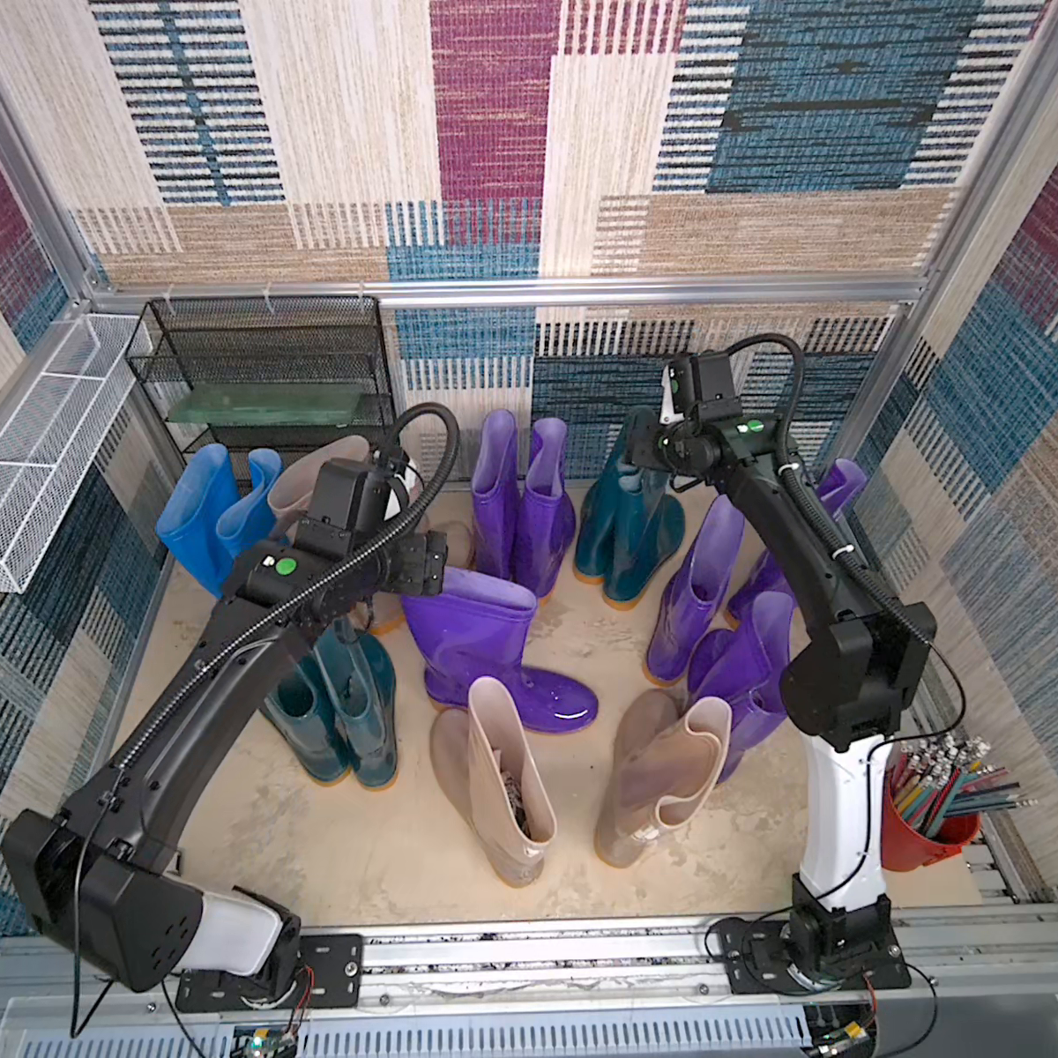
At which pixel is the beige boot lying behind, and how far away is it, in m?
(686, 749), 0.653 m
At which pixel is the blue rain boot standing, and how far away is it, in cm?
(200, 498), 84.4 cm
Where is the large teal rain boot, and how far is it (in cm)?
(366, 711), 66.3 cm
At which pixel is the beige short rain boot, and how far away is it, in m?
(482, 746), 0.639 m
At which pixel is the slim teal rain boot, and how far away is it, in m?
(306, 716), 0.663 m
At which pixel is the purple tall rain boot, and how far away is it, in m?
(495, 497), 0.864 m
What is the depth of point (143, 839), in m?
0.405
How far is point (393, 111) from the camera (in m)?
0.784
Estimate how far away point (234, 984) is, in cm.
69.2
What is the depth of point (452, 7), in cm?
70.8
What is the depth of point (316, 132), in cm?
80.5
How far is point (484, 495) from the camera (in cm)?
86.1
